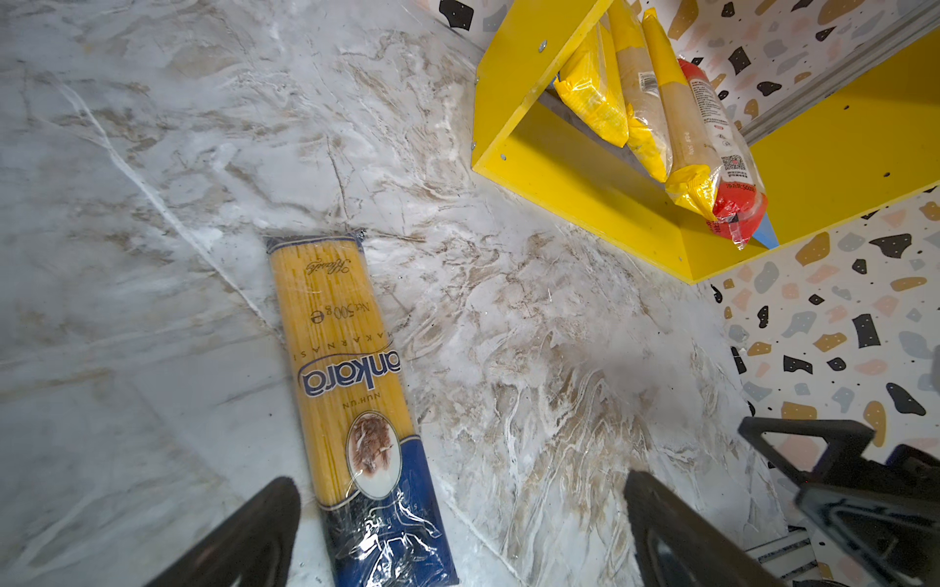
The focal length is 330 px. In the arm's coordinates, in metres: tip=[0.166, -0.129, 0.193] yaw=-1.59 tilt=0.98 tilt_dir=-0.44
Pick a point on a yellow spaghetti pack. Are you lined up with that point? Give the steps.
Yellow spaghetti pack: at (383, 529)
Where the gripper would land if lowered vertically: (336, 477)
Offset right in the picture ≈ 0.034 m
Offset up in the picture ≈ -0.031 m
Picture right, in the arm's axes = (cos(yaw), sin(yaw)) = (cos(-1.59), sin(-1.59)) = (-0.019, -1.000)
Picture up, in the arm's axes = (-sin(yaw), cos(yaw)) = (1.000, -0.019)
Move = offset right × picture right + offset up × picture up = 0.034 × (-0.019, -1.000) + (-0.031) × (1.000, -0.019) = (-0.032, -0.033) m
Goal = tip + move = (0.166, -0.129) + (-0.032, -0.033) = (0.134, -0.162) m
Distance to move = √((-0.032)² + (-0.033)²) = 0.046 m
Lined up (within 0.02 m)? 0.046 ≥ 0.02, so no
